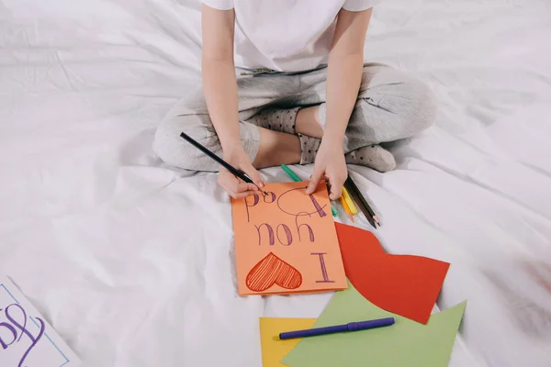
Is the orange greeting card small enough across to fit a 300 mm opening? True or false?
=> true
Please work out how wide the blue marker with cap is.
=> about 9 mm
If you measured the blue marker with cap with a tape, what would you get along its longest side?
=> about 147 mm
How much distance lies between the blue marker with cap at 338,328 and the green marker pen at 298,180, point to point?
=> about 284 mm
Depth comparison between the green marker pen and the blue marker with cap: which is farther?
=> the green marker pen
